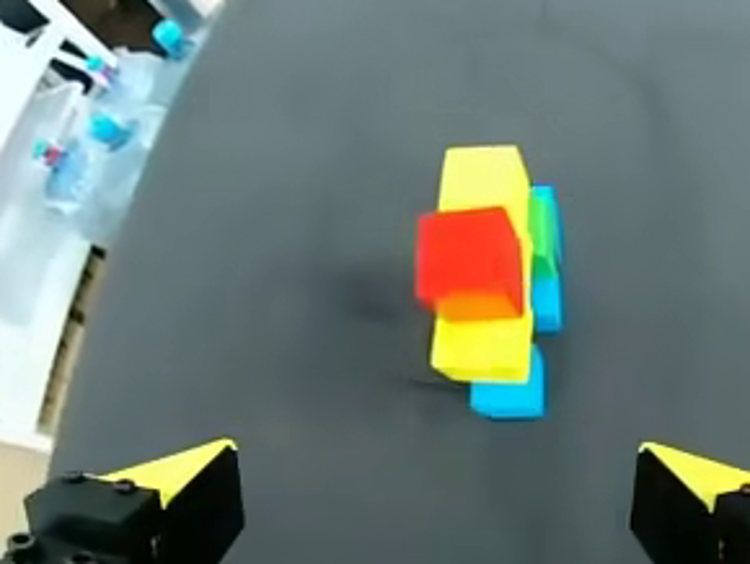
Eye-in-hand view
width of the red cube seen at 469,252 in scene	3.3 cm.
Euclidean distance the yellow cube seen at 469,350 to the red cube seen at 469,252	4.0 cm.
